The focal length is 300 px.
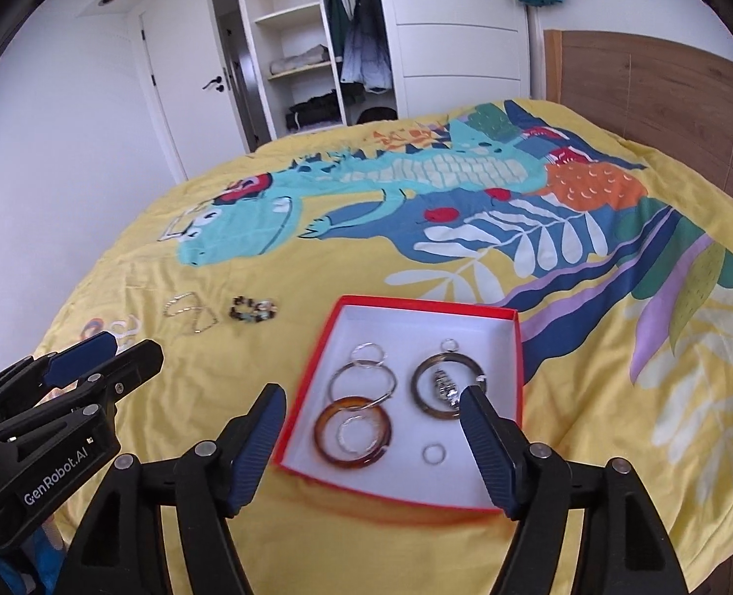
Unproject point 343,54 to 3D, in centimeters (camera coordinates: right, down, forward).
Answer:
(-12.5, -127.5, 120.2)

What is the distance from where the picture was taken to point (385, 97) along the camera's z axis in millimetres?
1694

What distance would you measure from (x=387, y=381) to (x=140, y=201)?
7.620 ft

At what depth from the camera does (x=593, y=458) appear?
0.611 ft

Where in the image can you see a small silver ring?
[432, 453]

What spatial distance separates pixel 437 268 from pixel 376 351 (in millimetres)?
153

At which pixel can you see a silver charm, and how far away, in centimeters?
[446,385], 28.5 centimeters

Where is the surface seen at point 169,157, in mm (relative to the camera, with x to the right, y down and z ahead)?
(-1621, -1170, 1916)

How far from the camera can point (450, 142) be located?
2.670ft

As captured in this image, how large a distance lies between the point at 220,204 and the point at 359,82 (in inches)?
41.11

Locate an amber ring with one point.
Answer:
[353, 431]

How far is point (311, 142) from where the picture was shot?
1.02 meters

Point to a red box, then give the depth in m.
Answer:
[424, 306], 0.329 m

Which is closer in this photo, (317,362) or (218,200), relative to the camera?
(317,362)

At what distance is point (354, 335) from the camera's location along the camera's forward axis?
35.4 centimetres

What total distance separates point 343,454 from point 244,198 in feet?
2.32

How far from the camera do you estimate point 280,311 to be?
0.41m

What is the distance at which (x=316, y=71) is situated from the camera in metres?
1.44

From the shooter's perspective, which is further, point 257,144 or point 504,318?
point 257,144

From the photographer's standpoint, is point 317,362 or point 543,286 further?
point 543,286

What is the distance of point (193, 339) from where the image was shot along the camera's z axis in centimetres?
39.8
